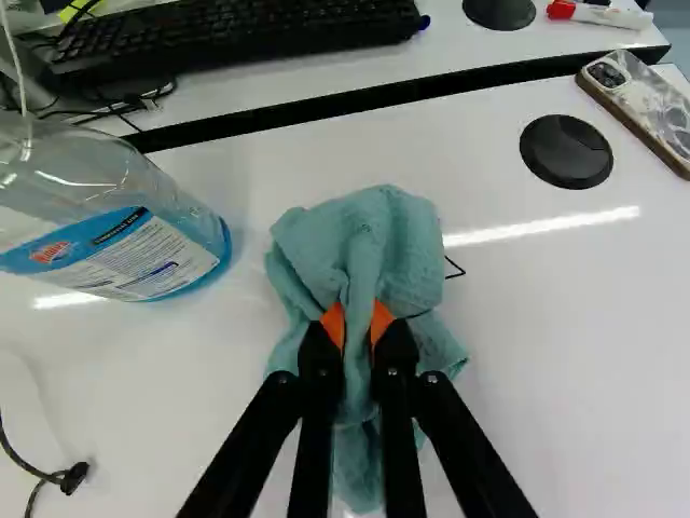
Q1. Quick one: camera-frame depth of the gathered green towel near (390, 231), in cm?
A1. 16.6 cm

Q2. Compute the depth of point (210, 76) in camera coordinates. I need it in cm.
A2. 30.7 cm

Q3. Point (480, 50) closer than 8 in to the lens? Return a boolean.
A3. false

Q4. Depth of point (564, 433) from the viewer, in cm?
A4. 18.6 cm

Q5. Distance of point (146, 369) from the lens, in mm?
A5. 216 mm

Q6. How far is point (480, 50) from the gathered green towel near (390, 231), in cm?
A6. 29.1 cm

